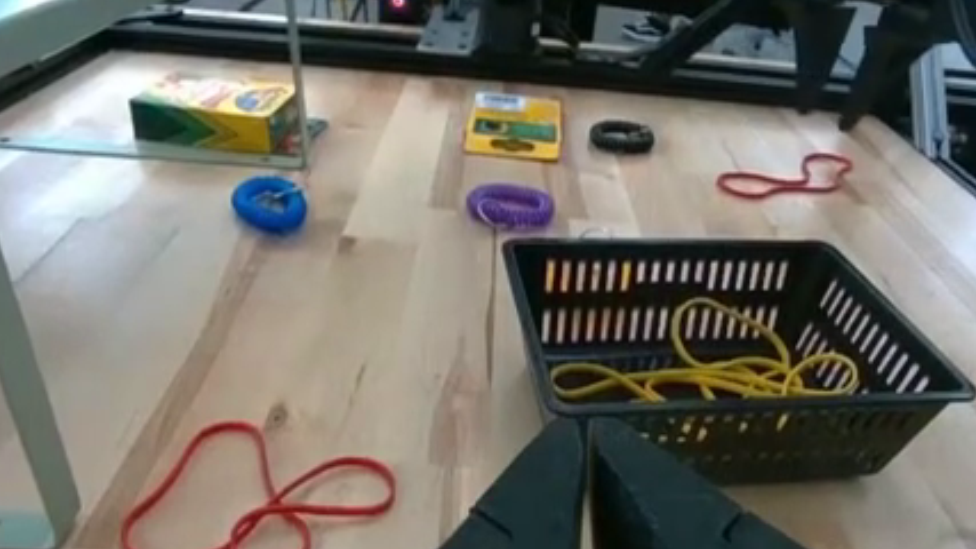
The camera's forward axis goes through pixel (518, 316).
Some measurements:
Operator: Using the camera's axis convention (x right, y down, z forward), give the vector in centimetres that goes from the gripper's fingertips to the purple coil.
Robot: (-1.6, -8.7, 35.4)
